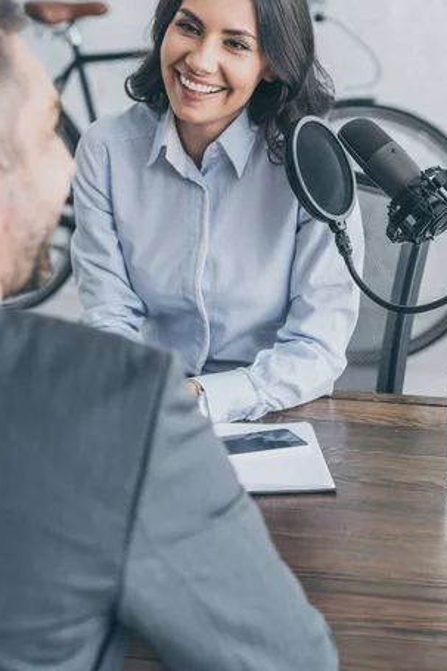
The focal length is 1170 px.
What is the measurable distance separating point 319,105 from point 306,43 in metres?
0.10

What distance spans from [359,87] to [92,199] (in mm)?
1729

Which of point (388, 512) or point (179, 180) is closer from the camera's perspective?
point (388, 512)

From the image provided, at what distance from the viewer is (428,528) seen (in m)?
1.16

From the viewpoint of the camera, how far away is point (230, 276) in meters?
1.75

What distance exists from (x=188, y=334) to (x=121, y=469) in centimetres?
109

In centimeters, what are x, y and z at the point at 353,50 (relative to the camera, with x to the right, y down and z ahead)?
(37, -81, 331)

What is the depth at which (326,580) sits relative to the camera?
1057mm

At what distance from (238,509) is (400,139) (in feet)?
8.55

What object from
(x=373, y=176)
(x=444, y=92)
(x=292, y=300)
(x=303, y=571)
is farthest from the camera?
(x=444, y=92)

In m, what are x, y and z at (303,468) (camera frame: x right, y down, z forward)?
(0.09, 0.14, 1.28)

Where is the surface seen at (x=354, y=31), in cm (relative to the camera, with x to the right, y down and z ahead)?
(37, -86, 330)

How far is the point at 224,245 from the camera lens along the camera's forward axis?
1754mm

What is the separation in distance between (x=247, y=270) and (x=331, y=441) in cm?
44

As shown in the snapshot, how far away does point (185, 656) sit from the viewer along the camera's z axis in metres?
0.79

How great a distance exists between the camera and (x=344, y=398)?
1.50 metres

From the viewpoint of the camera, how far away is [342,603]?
1.02 metres

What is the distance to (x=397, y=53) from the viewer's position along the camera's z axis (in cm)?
329

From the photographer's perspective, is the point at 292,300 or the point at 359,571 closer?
the point at 359,571

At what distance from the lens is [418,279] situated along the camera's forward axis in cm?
172

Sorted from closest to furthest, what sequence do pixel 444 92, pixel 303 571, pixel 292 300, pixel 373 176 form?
1. pixel 303 571
2. pixel 373 176
3. pixel 292 300
4. pixel 444 92

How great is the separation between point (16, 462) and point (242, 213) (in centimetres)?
109
